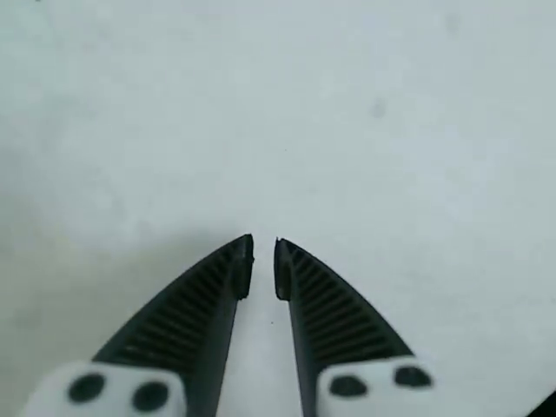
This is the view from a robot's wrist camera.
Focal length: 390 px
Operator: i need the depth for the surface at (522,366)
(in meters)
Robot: 0.198
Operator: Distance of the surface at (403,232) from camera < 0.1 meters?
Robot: Nope
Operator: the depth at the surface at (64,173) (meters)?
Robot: 0.170
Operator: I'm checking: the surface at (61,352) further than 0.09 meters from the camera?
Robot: Yep
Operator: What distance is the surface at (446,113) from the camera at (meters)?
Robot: 0.186
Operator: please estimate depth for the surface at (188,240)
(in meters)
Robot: 0.176
